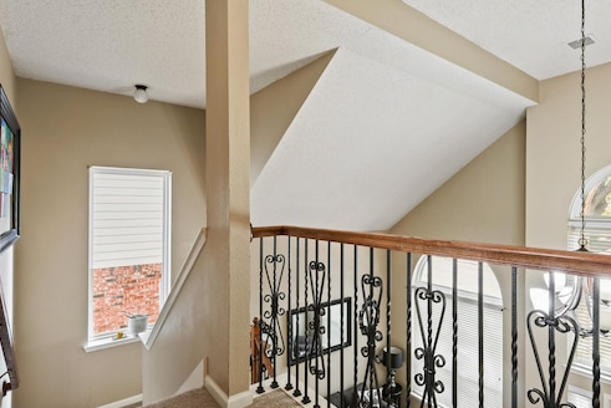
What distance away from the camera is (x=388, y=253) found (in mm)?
1526

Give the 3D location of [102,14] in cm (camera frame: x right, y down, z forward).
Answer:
(-127, -121, 255)

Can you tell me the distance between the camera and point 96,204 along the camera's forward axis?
4.28 m

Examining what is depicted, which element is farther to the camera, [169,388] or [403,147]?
[403,147]

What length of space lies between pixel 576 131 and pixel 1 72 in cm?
494

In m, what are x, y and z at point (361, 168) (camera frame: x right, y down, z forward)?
(0.67, -0.42, 4.42)

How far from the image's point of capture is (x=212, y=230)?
6.86 feet

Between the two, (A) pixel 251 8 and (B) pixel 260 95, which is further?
(B) pixel 260 95

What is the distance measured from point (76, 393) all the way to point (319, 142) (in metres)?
3.59

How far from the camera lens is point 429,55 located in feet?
9.51

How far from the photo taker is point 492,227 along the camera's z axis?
15.4ft

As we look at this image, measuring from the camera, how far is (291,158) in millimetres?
3831

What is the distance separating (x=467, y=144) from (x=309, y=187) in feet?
7.00

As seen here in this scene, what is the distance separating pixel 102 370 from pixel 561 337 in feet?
16.0

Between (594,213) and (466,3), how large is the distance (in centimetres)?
260

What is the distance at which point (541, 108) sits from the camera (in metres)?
3.92

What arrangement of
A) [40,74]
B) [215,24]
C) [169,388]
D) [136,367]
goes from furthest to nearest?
[136,367] > [40,74] > [169,388] > [215,24]

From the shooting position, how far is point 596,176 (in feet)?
11.5

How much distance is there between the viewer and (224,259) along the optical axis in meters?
1.92

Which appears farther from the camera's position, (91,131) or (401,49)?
(91,131)

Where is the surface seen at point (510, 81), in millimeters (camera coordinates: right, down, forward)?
(2049, -1222, 3580)

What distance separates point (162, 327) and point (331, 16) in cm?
242

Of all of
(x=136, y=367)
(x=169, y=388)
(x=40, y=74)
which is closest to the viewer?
(x=169, y=388)
